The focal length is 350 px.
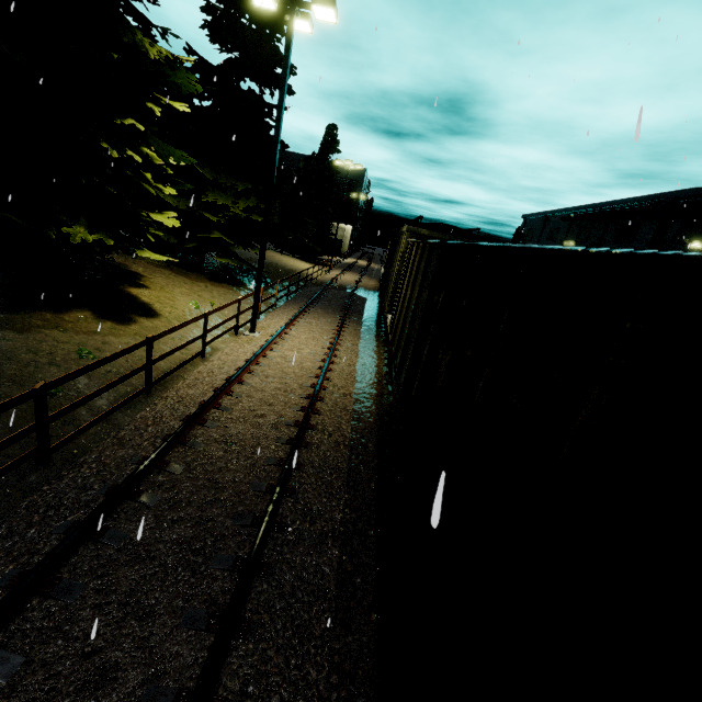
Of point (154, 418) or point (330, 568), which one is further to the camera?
point (154, 418)

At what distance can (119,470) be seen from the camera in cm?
545

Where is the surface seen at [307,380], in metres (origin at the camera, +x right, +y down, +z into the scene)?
(-1.24, 0.83, 10.02)

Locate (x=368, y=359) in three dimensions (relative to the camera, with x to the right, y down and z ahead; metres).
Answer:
(0.63, 0.30, 12.92)

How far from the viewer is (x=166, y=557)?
14.1 feet

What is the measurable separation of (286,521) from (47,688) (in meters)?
2.75

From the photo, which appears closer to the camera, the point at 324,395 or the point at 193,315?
the point at 324,395

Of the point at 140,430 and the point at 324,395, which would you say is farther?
the point at 324,395

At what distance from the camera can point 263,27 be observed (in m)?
15.8

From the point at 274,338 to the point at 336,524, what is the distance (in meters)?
8.07

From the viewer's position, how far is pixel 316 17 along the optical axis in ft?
33.2

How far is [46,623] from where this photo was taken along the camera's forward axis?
3.43 m

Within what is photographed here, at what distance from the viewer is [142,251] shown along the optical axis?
9.91 m

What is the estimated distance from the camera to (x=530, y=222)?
248 ft

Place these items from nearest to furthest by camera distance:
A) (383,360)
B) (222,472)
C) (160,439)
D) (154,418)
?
(222,472)
(160,439)
(154,418)
(383,360)

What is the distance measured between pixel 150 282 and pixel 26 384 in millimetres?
8273

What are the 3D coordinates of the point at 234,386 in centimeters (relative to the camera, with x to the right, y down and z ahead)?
(-290, 89, 873)

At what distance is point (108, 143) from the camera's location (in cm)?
793

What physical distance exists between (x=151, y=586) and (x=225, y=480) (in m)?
1.84

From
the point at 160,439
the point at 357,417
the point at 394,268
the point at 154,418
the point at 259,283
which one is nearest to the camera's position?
the point at 160,439

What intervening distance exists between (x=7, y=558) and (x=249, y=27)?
66.1ft

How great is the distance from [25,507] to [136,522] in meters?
1.47

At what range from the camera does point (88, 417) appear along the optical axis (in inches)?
253
